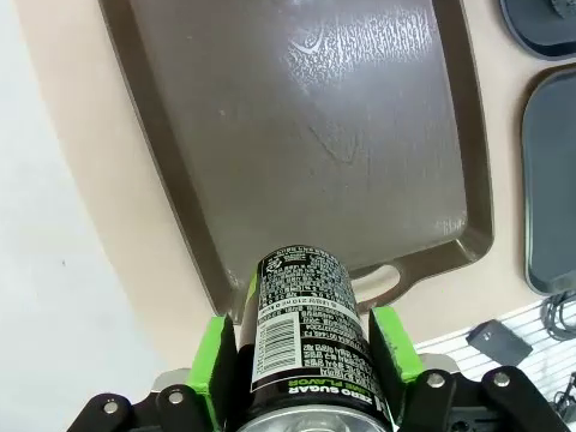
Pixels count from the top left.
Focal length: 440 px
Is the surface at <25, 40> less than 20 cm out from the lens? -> No.
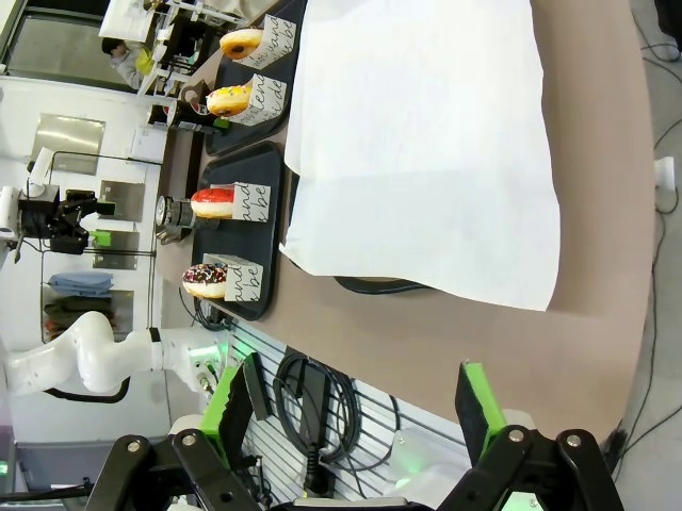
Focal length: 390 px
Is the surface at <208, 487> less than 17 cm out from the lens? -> Yes.
